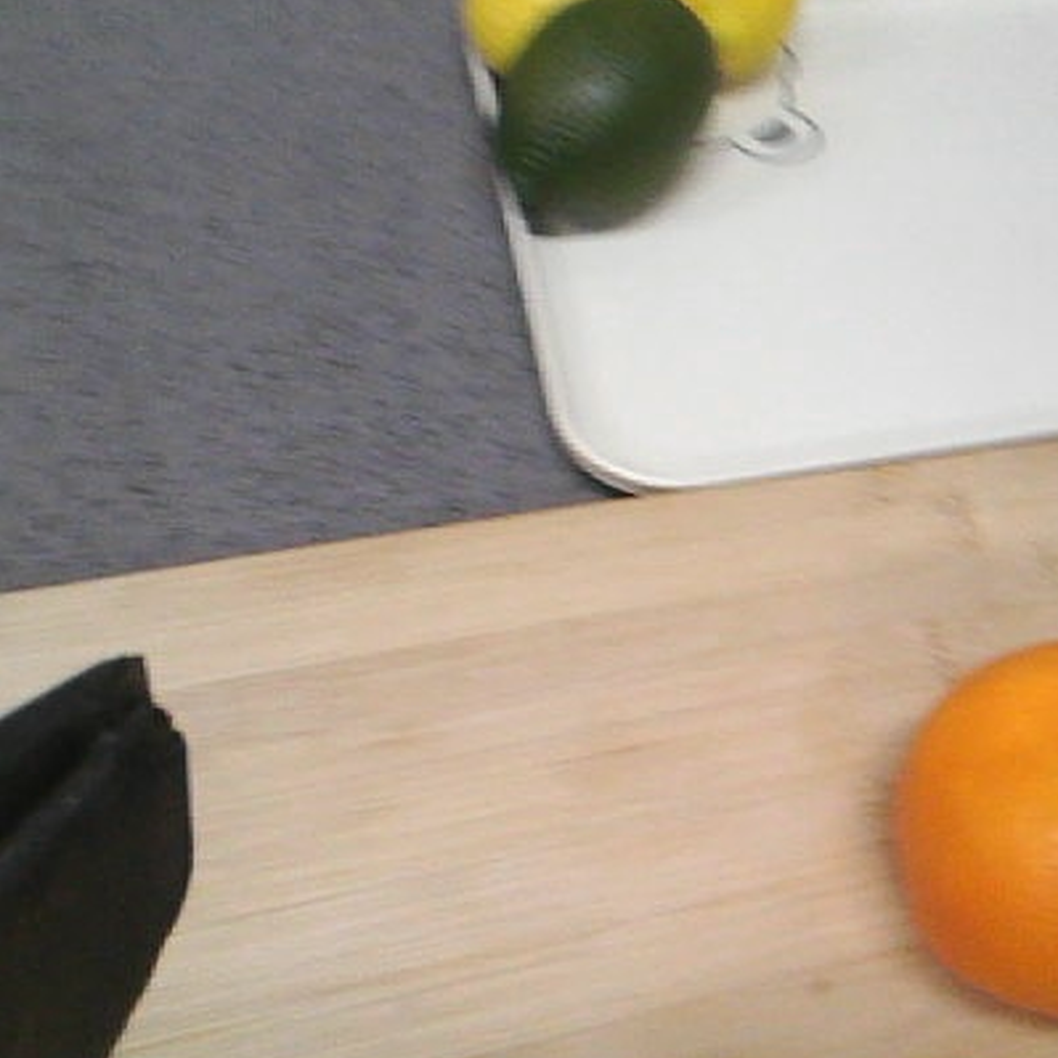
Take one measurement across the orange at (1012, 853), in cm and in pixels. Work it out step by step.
Physical span ≈ 6.9 cm
Endpoints: (995, 660), (1026, 1008)
Apparent span = sqrt((1026 - 995)^2 + (1008 - 660)^2) = 349 px
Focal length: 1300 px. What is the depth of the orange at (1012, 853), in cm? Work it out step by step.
Distance = focal length * physical span / apparent span = 1300 * 6.9 / 349 = 25.7 cm
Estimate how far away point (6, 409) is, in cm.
36.5
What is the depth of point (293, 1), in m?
0.516
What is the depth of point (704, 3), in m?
0.455
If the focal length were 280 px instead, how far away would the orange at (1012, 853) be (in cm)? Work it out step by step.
Distance = focal length * physical span / apparent span = 280 * 6.9 / 349 = 5.5 cm
